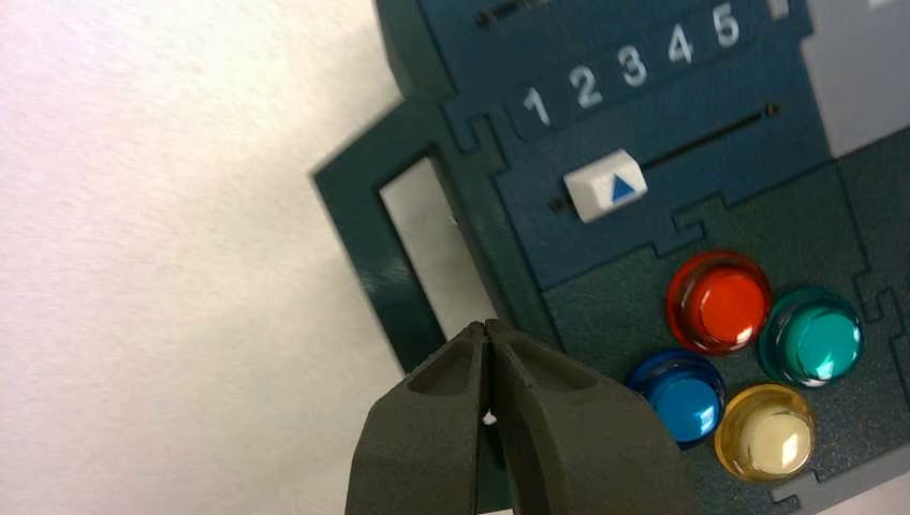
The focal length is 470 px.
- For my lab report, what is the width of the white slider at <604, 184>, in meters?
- roughly 0.020 meters
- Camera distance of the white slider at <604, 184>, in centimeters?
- roughly 12.9 centimeters
